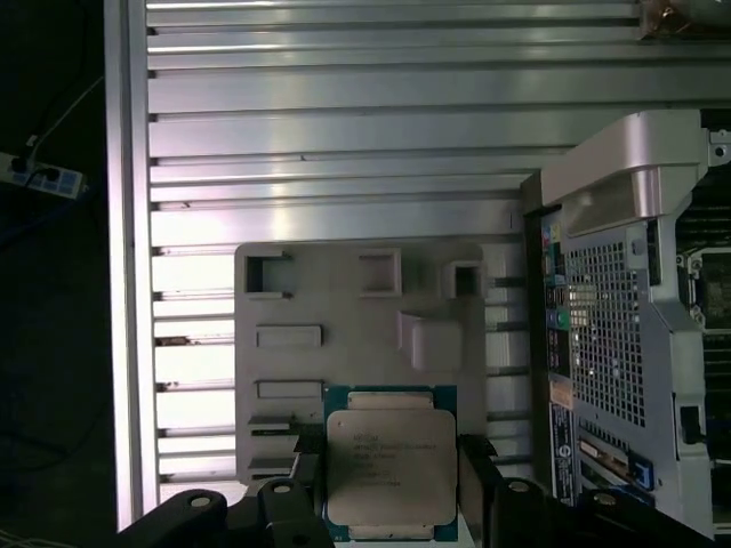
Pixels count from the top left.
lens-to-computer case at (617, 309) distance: 28.4 centimeters.
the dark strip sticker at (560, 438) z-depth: 38.4 centimeters.
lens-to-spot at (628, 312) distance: 27.2 centimeters.
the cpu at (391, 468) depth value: 14.8 centimeters.
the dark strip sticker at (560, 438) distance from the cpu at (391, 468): 29.4 centimeters.
